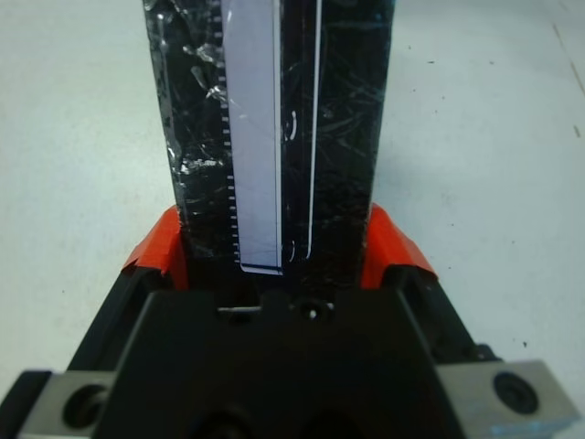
Input: what is distance of point [124, 88] to the camera
I need it in meters. Just the number.
Output: 0.160
Input: Guess how far point [355, 49] is from the lens. I need it in meters. Just the number.
Output: 0.072
Input: i need the depth for point [386, 20]
I need it in meters. Just the number.
Output: 0.069
Input: I want to know how far point [468, 239] is from the camera. I need it in meters. Just the number.
Output: 0.144
Input: Tell me how far into the scene point [420, 200] sits, measured from the camera. I need it in meters. Just the number.
Output: 0.149
